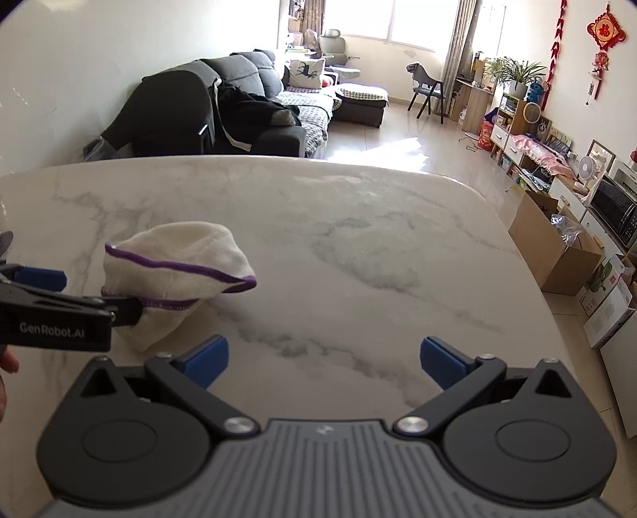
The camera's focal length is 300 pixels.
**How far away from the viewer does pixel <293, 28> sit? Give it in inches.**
124.7 in.

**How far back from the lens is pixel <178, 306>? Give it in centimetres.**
That's 17.3 cm.

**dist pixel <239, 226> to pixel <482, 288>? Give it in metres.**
Around 0.252 m, point to point.

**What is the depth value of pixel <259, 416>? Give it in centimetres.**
It's about 16.3 cm away.

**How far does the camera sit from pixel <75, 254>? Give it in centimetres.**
24.4 cm from the camera.

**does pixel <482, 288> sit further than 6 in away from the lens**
Yes.

